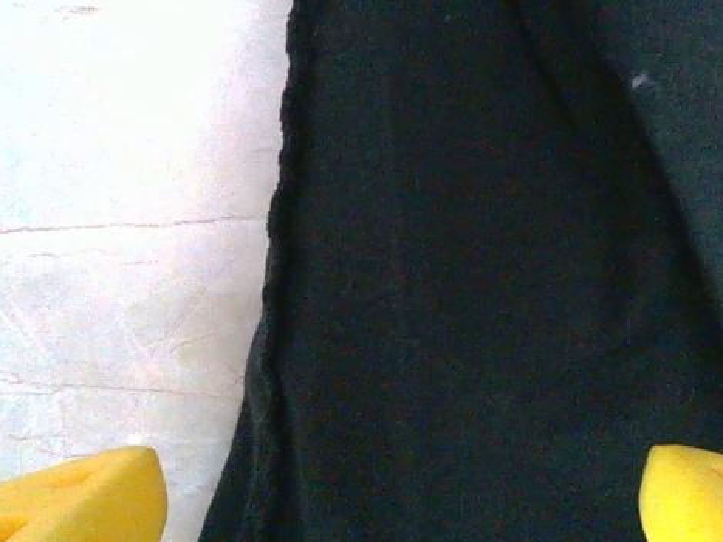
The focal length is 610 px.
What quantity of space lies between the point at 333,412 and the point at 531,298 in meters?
0.055

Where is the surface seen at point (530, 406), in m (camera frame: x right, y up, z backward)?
(0.041, -0.033, -0.147)

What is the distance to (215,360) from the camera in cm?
14.5

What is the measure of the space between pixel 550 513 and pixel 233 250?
0.100 metres

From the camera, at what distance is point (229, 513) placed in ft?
0.474

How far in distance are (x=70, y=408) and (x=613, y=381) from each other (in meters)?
0.129

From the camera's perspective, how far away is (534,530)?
0.488 feet

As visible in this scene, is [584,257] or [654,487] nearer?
[654,487]

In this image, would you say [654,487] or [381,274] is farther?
[381,274]

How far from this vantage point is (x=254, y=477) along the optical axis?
0.144 m

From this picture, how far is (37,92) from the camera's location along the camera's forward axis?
0.137 meters

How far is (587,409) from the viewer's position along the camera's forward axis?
148mm

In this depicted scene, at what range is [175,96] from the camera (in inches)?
5.46

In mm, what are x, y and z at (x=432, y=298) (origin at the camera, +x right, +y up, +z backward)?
(17, -6, -144)

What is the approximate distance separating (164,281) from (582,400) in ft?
0.341

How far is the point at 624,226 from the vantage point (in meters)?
0.147

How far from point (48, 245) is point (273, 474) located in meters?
0.073

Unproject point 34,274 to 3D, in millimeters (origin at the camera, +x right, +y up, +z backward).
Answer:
(-74, -1, -141)

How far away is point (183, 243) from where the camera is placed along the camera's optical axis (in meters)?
0.142
